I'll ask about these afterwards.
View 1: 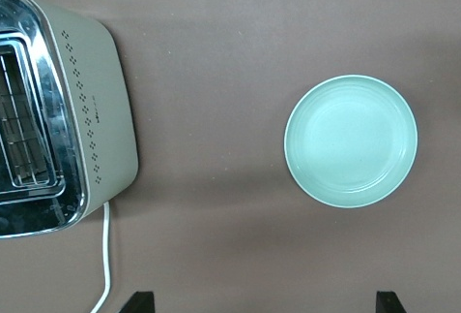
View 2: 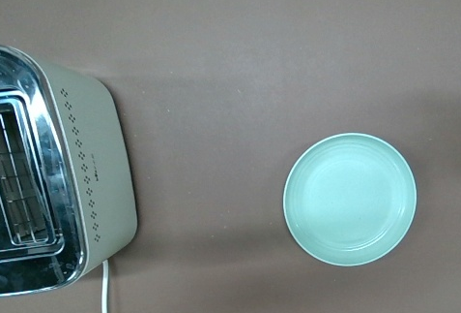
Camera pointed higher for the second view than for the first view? yes
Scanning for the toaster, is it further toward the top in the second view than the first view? no
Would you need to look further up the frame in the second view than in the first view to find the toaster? no
